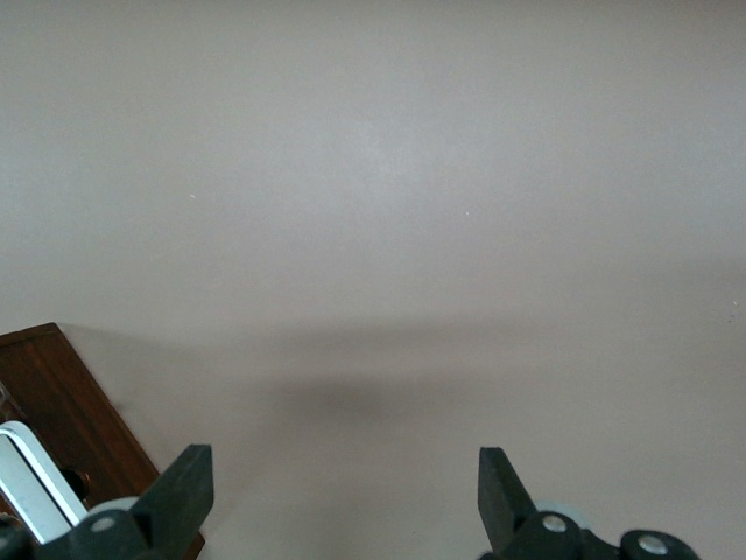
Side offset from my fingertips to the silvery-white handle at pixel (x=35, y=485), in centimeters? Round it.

Estimate: 31 cm left.

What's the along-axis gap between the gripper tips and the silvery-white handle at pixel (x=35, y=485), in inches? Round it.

Approximately 9 in.

